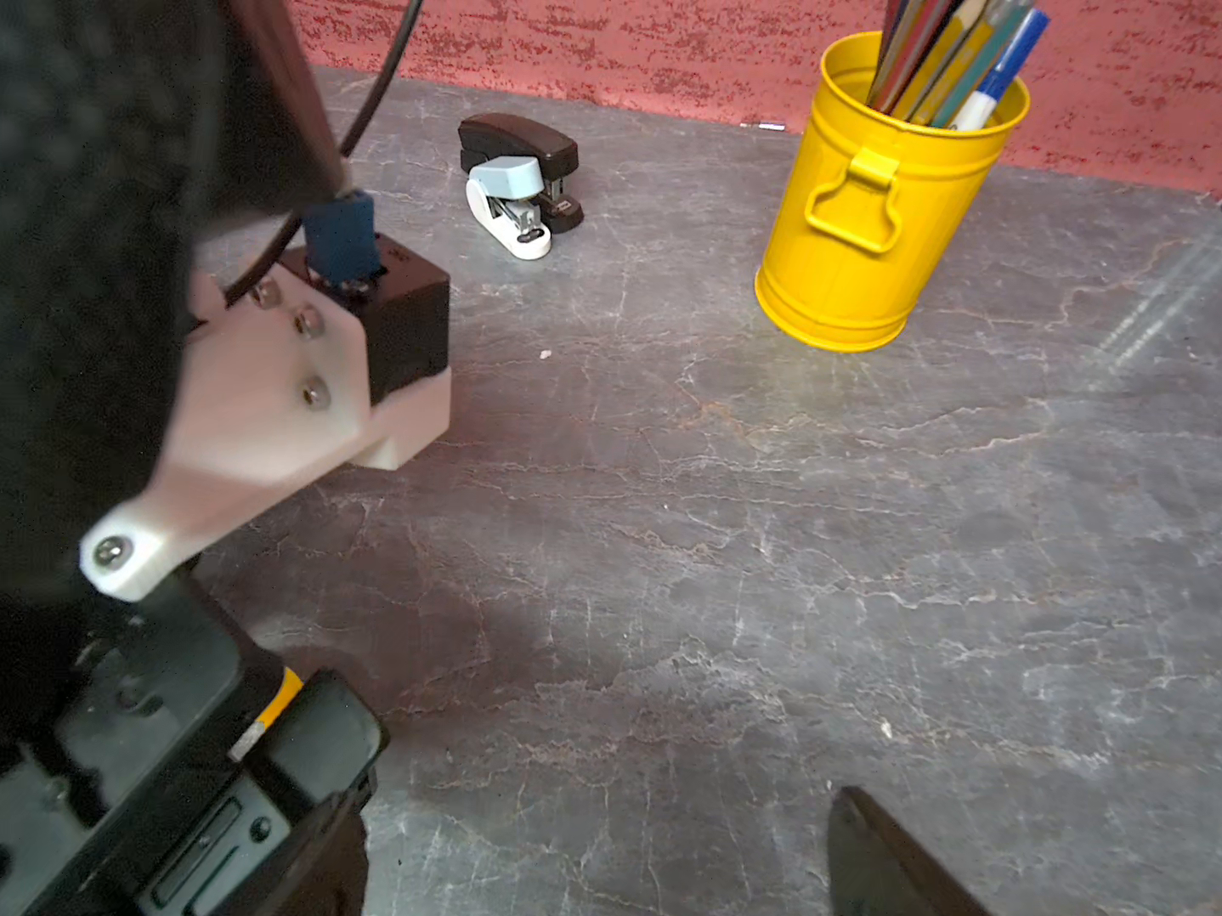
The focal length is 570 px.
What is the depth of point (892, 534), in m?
0.27
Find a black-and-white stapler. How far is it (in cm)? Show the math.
Position in the image: (522, 157)
Endpoints: (515, 114), (529, 258)
Span in pixels = √((529 − 515)² + (258 − 114)²) = 145 px
True span ≈ 8.9 cm
Depth = focal length × true span / span in pixels = 570 × 8.9 / 145 = 35.0 cm
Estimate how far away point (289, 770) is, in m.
0.12
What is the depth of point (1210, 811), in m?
0.21
